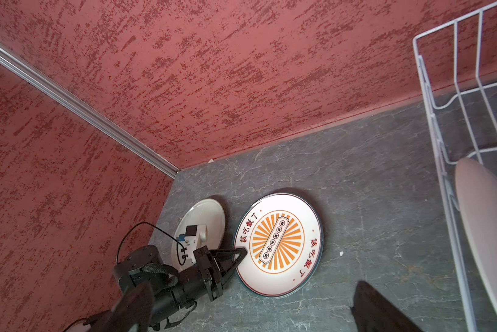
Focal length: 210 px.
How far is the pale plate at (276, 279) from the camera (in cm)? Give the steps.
Actual span ≈ 19.3 cm
Edges: (271, 194), (286, 295)
Apparent span = sqrt((286 - 271)^2 + (295 - 194)^2) = 102 px
Depth = focal length * actual span / apparent span = 210 * 19.3 / 102 = 39.7 cm
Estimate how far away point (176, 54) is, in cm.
45.2
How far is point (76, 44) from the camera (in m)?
0.485
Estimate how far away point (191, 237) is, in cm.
45.2
